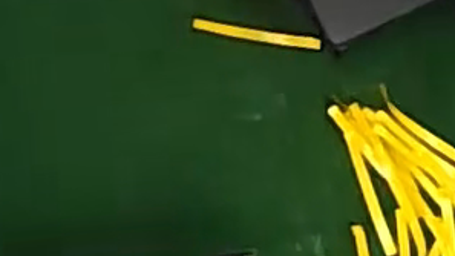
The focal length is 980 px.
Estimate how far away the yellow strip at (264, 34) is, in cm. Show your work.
Endpoints: (191, 25), (321, 45)
Real size ≈ 4.2 cm
Size in the image = sqrt((321 - 191)^2 + (45 - 25)^2) = 132 px
Distance = focal length * real size / size in the image = 980 * 4.2 / 132 = 31.2 cm
